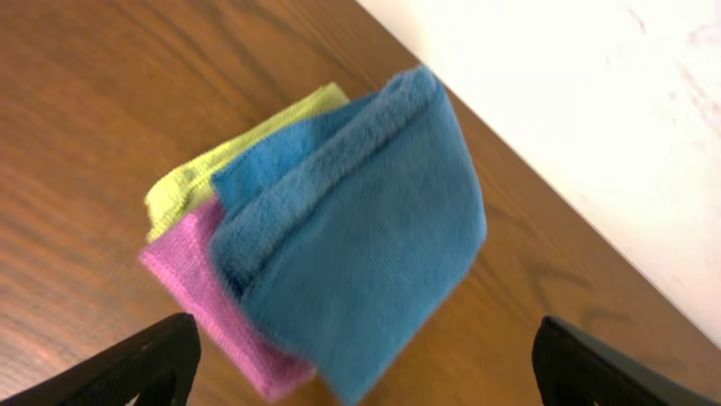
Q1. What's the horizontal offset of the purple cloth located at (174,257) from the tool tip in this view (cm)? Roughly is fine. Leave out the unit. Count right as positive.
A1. -8

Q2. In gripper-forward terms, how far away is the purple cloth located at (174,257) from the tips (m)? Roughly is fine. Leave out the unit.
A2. 0.06

